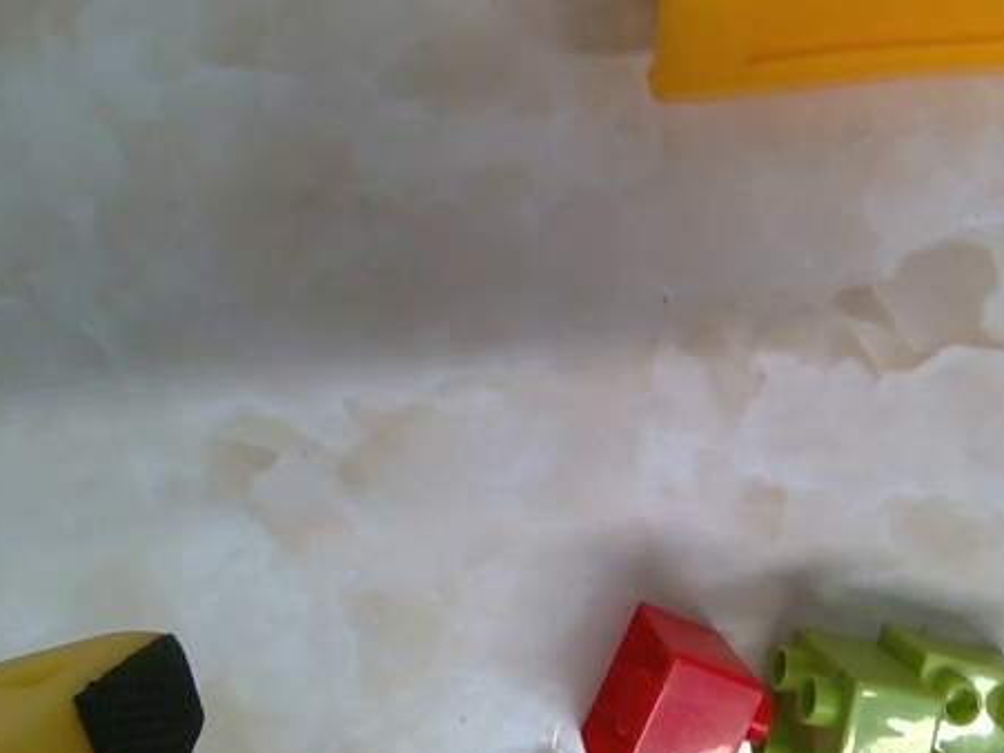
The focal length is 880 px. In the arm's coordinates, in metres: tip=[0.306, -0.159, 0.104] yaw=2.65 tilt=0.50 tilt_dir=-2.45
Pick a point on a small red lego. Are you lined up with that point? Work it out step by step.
Small red lego: at (671, 718)
Spot straight below the gripper: (531, 528)
Offset right in the image ≈ 0.022 m
Offset up in the image ≈ -0.030 m
Image right, in the arm's axes = (cos(yaw), sin(yaw)) = (cos(2.65), sin(2.65)) = (-0.882, 0.472)
Image up, in the arm's axes = (-sin(yaw), cos(yaw)) = (-0.472, -0.882)
Move = offset right · image right + offset up · image up = 0.022 · (-0.882, 0.472) + (-0.030) · (-0.472, -0.882) = (-0.005, 0.037) m
Goal = tip + move = (0.306, -0.159) + (-0.005, 0.037) = (0.301, -0.122) m
Distance to move = √((-0.005)² + 0.037²) = 0.037 m
Lined up (within 0.02 m)? 0.037 ≥ 0.02, so no
